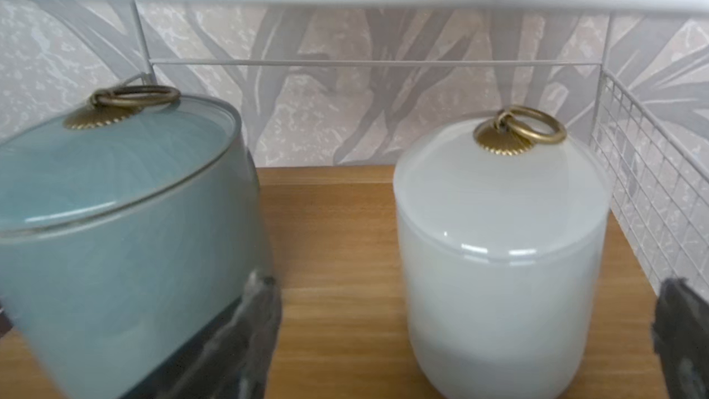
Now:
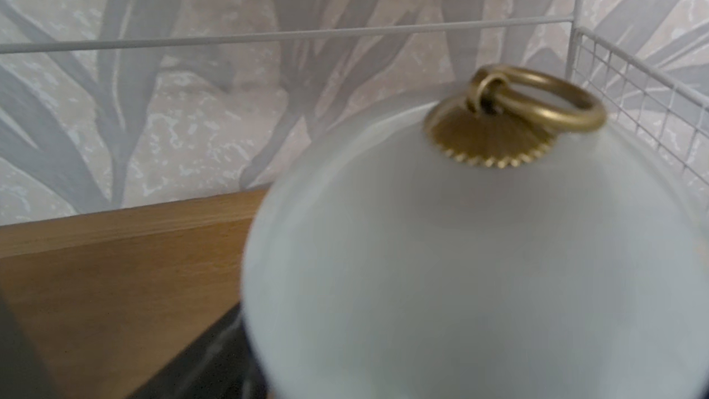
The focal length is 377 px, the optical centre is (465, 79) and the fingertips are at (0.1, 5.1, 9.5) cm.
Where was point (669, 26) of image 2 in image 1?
[669, 51]
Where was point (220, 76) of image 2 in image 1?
[328, 79]
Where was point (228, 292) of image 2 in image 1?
[351, 223]
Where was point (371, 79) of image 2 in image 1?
[434, 85]
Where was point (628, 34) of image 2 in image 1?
[635, 57]
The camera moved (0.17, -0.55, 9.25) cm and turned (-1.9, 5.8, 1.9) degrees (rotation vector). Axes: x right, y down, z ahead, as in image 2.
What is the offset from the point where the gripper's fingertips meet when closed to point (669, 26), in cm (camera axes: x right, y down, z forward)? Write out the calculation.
Match in image 1: (669, 51)
Lens distortion: small
Without the rotation = (669, 51) rotated by (1.9, -5.8, -1.9) degrees = (621, 34)
Parallax in x = 621 - 669 = -48 px
Pixels from centre = 621 - 465 = 156 px
Depth = (focal length × move right - pixels from centre × move ahead) / parallax = (377 × 0.17 - 156 × 9.25) / (-48) = (64.09 - 1443) / (-48) = -1378.91 / (-48) = 28.7 cm
Right of the camera ≈ 15.5 cm
Down from the camera ≈ -3.8 cm
From the fingertips = (right, down, depth) - fingertips = (15.5, -3.8, 28.7) - (0.1, 5.1, 9.5) = (15.4, -8.9, 19.2) cm
Is that point where the fingertips would close? no
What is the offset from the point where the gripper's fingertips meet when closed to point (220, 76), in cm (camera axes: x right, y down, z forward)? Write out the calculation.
Match in image 1: (328, 79)
Lens distortion: small
Without the rotation = (328, 79) rotated by (1.9, -5.8, -1.9) degrees = (283, 72)
Parallax in x = 283 - 220 = 63 px
Pixels from centre = 283 - 465 = -182 px
Depth = (focal length × move right - pixels from centre × move ahead) / parallax = (377 × 0.17 - (-182) × 9.25) / 63 = (64.09 - (-1683.5)) / 63 = 1747.59 / 63 = 27.7 cm
Right of the camera = (x - centre x) × depth / focal length = (220 - 465) × 27.7 / 377 = -18.0 cm
Down from the camera = (y - centre y) × depth / focal length = (76 - 79) × 27.7 / 377 = -0.2 cm
From the fingertips = (right, down, depth) - fingertips = (-18.0, -0.2, 27.7) - (0.1, 5.1, 9.5) = (-18.1, -5.3, 18.2) cm
Is that point where the fingertips would close? no
